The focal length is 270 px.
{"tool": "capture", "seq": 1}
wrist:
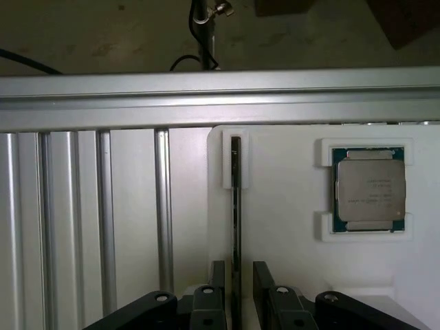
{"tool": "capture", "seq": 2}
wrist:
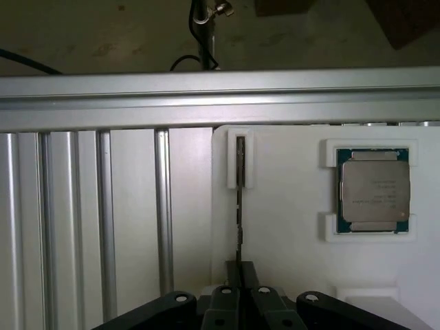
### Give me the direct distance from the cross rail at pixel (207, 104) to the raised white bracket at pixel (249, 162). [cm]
About 5.7 centimeters.

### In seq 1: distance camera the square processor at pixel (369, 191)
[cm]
About 16.4 centimeters.

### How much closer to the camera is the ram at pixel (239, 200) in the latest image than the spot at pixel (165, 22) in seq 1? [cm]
87.7 centimeters.

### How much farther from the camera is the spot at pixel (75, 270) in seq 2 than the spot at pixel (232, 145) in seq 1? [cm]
2.9 centimeters.

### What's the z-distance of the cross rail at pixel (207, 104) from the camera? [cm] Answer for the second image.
About 18.3 centimeters.

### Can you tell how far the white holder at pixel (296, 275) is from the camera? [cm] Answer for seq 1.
About 17.6 centimeters.

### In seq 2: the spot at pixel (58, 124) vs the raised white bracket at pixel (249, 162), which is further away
The spot at pixel (58, 124).

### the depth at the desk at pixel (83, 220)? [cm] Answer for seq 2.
About 18.2 centimeters.

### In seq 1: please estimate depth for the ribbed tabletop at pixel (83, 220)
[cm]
About 18.4 centimeters.

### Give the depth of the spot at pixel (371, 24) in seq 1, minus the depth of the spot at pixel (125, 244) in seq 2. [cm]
87.9 centimeters.

